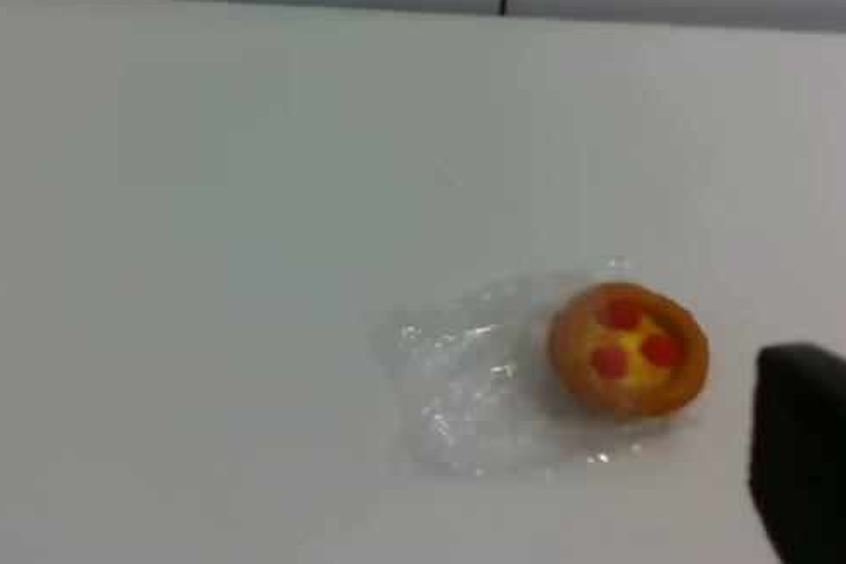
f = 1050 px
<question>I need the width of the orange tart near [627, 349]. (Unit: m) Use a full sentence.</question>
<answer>The orange tart near [627, 349] is approximately 0.072 m in width.</answer>
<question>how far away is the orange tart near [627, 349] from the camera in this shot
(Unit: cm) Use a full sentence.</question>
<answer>In this image, the depth of the orange tart near [627, 349] is roughly 50.1 cm.</answer>
